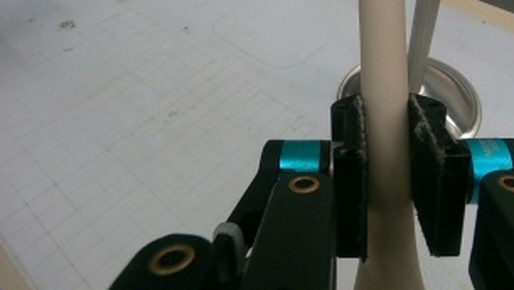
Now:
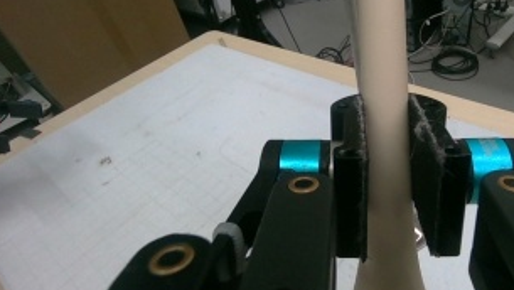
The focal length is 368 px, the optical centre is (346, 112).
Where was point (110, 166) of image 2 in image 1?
[73, 30]
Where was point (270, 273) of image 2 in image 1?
on the gripper
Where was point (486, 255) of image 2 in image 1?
on the gripper
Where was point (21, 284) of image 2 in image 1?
out of view
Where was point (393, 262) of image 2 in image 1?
moved
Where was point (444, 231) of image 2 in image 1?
on the gripper
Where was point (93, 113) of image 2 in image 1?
out of view
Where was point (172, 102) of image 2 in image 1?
out of view
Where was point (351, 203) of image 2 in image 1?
on the gripper
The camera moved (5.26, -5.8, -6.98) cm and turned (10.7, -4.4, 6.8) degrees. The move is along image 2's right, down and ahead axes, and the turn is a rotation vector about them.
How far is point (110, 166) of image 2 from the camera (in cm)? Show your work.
Match in image 1: (73, 30)
Lens distortion: small
With the camera's turn undone = (73, 30) rotated by (-10.7, 4.4, -6.8) degrees = (115, 131)
Disparity in y = 131 - 166 = -35 px
Pixels from centre = 131 - 112 = 19 px
Depth = (focal length · move down - pixels from centre · move ahead) / disparity = (368 · (-5.8) - 19 · (-6.98)) / (-35) = (-2134.4 - (-132.62)) / (-35) = -2001.78 / (-35) = 57.2 cm
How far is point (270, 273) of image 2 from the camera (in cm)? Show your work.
Match in image 1: it moves with the camera, so can't triangulate
Depth ≈ 5.0 cm
